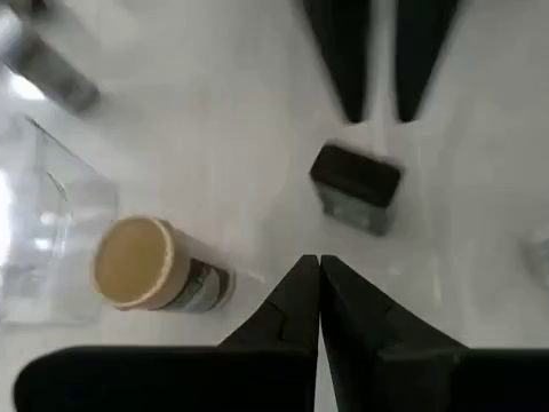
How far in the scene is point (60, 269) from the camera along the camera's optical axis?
0.376m

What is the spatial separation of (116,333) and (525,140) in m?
0.395

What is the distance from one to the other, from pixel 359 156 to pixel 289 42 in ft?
0.689

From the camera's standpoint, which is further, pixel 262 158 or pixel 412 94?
pixel 262 158

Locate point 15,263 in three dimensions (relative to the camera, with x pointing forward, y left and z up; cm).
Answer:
(39.2, 27.0, -6.0)

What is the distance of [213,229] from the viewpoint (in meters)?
0.346

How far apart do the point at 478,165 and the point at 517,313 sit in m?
0.120

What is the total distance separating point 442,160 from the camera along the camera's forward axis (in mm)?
312

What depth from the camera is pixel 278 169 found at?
0.349 m

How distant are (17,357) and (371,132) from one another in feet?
1.297

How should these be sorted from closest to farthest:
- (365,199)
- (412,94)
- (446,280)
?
1. (412,94)
2. (365,199)
3. (446,280)

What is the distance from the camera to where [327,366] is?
288mm

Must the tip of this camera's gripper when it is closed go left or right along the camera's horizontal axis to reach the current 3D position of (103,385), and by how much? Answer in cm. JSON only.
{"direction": "left", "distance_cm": 3.0}

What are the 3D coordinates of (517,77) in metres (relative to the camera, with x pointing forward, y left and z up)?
(0.318, -0.215, 0.114)

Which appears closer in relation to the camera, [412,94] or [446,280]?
[412,94]

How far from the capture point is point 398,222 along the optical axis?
12.04 inches

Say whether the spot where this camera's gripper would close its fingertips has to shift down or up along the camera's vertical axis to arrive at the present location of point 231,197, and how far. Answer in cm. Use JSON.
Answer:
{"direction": "up", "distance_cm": 2.8}

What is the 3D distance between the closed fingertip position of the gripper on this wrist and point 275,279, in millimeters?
214

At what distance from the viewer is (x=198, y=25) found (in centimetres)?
43.3

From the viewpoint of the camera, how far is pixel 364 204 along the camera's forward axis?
0.239 metres

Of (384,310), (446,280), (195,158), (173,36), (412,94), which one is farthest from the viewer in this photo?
(173,36)

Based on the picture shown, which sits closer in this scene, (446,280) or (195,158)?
(446,280)

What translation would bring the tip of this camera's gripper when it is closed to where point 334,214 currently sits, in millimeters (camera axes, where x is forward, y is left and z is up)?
(198, -36, 13)

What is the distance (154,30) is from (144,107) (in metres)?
0.106

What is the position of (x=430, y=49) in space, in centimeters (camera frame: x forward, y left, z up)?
(10.0, -4.3, 4.3)

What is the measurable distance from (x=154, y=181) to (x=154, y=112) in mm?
82

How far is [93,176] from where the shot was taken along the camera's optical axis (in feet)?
1.319
